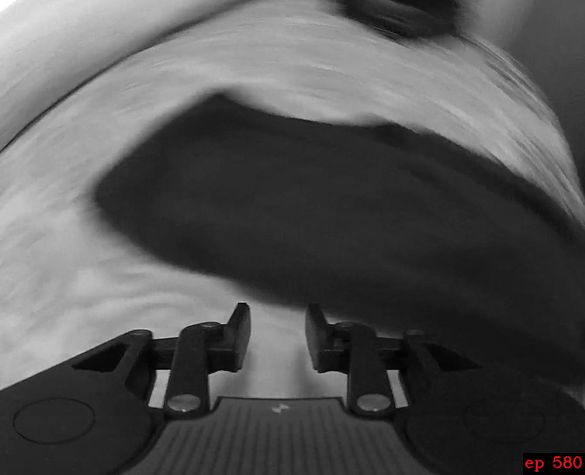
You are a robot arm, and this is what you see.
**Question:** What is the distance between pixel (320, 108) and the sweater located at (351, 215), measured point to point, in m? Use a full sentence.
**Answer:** distance from pixel (320, 108) to the sweater located at (351, 215) is roughly 0.181 m

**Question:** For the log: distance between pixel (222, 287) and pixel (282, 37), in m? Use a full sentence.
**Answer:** The distance of pixel (222, 287) from pixel (282, 37) is about 0.496 m.

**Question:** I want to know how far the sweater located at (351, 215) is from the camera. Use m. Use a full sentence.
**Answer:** The sweater located at (351, 215) lies at roughly 0.271 m from the camera.

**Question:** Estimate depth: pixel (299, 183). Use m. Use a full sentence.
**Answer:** Along the camera's viewing axis, pixel (299, 183) is 0.290 m out.

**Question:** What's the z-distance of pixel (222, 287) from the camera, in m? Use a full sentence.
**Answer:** Pixel (222, 287) has a depth from the camera of 0.233 m.

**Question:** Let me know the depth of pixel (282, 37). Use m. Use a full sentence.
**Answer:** The distance between the lens and pixel (282, 37) is 0.515 m.

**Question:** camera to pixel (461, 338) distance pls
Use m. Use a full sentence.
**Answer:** As far as I can tell, pixel (461, 338) is 0.219 m from the camera.

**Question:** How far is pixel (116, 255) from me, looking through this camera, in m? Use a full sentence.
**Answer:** Relative to the camera, pixel (116, 255) sits at a depth of 0.236 m.

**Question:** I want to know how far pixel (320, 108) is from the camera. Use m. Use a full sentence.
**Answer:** In this image, the depth of pixel (320, 108) is roughly 0.382 m.

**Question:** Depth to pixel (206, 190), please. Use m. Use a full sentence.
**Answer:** Along the camera's viewing axis, pixel (206, 190) is 0.277 m out.

